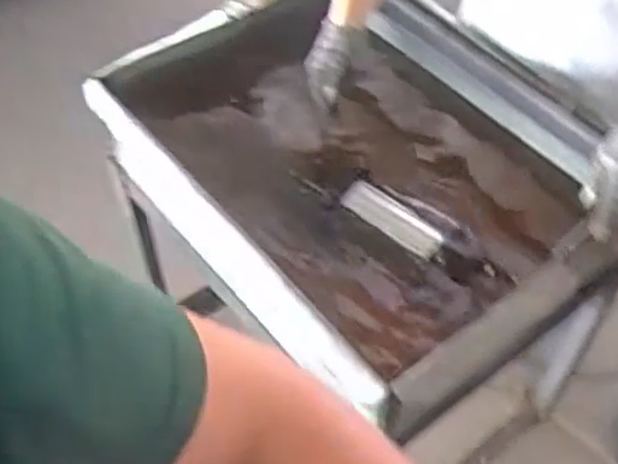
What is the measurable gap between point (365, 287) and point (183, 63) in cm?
52.5

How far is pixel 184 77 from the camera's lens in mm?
1337

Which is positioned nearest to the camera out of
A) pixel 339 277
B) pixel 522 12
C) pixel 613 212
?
pixel 613 212

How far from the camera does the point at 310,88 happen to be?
1197mm

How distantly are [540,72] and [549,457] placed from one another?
2.577 ft

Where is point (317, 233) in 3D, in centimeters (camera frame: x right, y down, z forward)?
(1.3, 0.2, 114.5)

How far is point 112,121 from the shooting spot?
116.5 centimetres

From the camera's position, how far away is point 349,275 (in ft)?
3.633

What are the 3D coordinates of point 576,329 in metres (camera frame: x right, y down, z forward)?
(0.460, 0.168, 1.307)

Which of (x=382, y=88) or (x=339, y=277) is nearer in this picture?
(x=339, y=277)

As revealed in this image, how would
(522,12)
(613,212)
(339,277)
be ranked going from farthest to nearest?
(522,12) → (339,277) → (613,212)

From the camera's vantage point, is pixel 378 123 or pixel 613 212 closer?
pixel 613 212

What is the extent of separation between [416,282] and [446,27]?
490mm

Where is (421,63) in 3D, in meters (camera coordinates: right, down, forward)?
(0.187, -0.281, 1.284)

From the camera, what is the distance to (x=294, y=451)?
0.394m

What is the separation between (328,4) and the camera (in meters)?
1.309

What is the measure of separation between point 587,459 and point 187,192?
3.159 ft

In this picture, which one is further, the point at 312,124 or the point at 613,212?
the point at 312,124

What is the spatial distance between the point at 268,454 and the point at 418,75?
100.5 cm

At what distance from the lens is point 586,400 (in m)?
1.754

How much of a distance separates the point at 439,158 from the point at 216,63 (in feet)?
1.363

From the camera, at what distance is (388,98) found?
4.281ft

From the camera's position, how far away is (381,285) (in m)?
1.100
